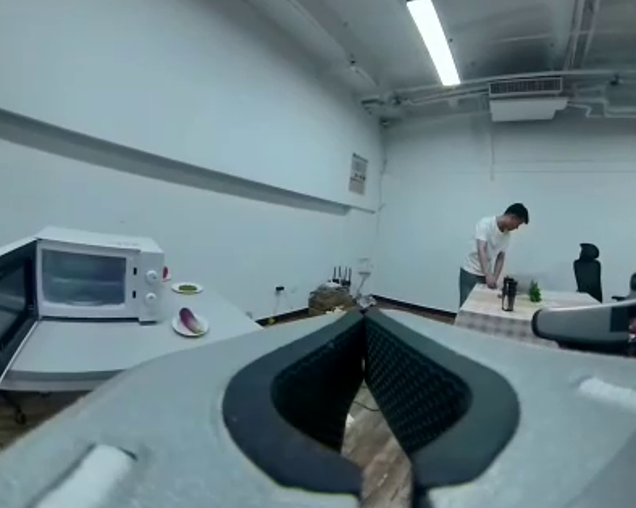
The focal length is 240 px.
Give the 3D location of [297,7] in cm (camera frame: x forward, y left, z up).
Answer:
(144.9, 29.4, 208.9)

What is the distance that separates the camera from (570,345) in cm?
14.3

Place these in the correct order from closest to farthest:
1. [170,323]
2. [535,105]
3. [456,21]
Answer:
1. [170,323]
2. [456,21]
3. [535,105]

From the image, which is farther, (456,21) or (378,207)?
(378,207)

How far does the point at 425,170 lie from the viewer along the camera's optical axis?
3282 millimetres

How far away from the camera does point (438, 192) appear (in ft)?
10.45

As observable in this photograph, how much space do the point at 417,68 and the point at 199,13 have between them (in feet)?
8.38

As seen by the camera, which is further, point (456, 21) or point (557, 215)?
point (557, 215)

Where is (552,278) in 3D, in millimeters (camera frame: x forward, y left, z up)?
(2293, -2884, -510)

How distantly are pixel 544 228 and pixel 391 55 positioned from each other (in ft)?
9.81

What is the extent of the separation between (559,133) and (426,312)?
3171 millimetres

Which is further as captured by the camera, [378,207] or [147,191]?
[378,207]

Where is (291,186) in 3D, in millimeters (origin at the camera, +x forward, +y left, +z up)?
(2472, 289, 687)

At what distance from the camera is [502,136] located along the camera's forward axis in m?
2.48

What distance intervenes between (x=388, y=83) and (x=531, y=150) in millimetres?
2248

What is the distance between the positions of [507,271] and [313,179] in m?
2.76

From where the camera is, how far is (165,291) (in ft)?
3.85

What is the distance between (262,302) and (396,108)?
3.21 metres

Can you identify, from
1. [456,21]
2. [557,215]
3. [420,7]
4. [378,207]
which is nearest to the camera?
[420,7]

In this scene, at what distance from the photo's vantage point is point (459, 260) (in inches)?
120.59

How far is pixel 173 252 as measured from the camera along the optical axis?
1901 millimetres

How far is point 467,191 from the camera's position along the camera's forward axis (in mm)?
2906

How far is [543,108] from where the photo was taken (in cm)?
174.7
